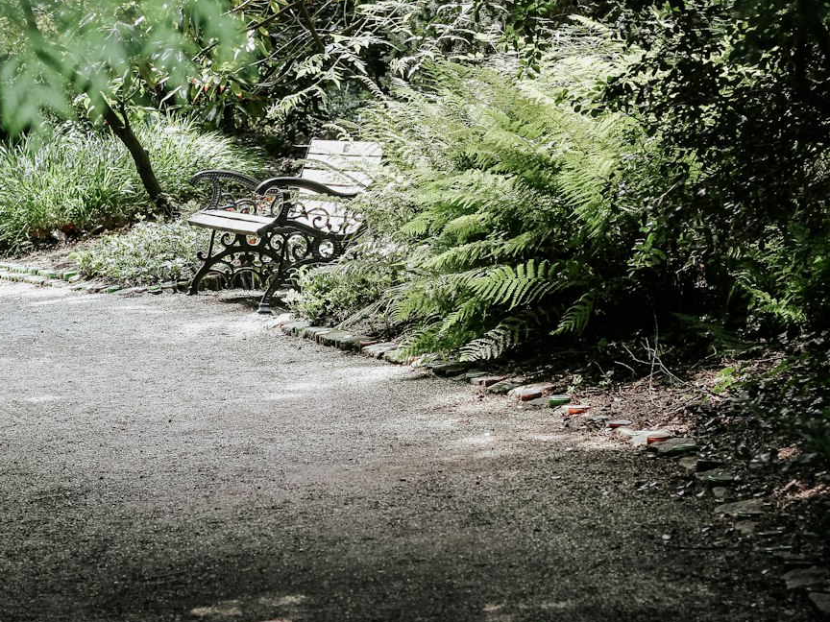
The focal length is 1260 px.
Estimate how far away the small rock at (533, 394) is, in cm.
681.2
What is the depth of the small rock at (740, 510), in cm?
482.0
